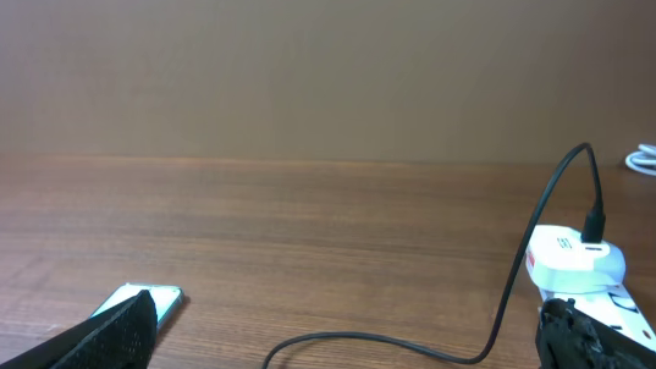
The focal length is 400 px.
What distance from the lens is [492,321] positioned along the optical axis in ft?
1.085

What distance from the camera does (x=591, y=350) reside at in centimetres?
7.3

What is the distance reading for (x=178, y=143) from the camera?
27.68 inches

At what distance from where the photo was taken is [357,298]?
0.369 meters

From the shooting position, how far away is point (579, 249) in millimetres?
314

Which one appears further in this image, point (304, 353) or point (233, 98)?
point (233, 98)

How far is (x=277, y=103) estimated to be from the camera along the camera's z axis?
2.077 ft

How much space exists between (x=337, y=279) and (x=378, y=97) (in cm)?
31.1

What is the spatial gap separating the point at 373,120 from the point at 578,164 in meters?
0.320

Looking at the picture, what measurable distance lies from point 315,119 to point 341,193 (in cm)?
14.7

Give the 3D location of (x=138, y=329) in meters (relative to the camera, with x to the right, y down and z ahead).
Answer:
(-0.042, 0.032, 0.091)

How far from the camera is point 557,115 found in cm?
55.9

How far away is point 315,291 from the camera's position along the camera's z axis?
1.251 feet

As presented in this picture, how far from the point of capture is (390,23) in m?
0.544

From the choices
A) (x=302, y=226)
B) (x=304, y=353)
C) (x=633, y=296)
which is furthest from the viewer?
(x=302, y=226)

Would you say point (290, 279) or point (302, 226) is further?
point (302, 226)

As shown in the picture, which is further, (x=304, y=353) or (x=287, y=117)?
(x=287, y=117)

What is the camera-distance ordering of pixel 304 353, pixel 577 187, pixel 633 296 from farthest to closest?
1. pixel 577 187
2. pixel 633 296
3. pixel 304 353

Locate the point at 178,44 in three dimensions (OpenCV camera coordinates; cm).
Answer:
(-23.1, -21.7, 61.8)

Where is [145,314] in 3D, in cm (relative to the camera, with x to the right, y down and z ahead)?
(-4.2, 3.0, 9.4)

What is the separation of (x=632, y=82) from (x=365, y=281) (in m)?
0.469

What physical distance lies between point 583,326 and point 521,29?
543 mm

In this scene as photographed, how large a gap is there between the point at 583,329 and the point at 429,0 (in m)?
0.532
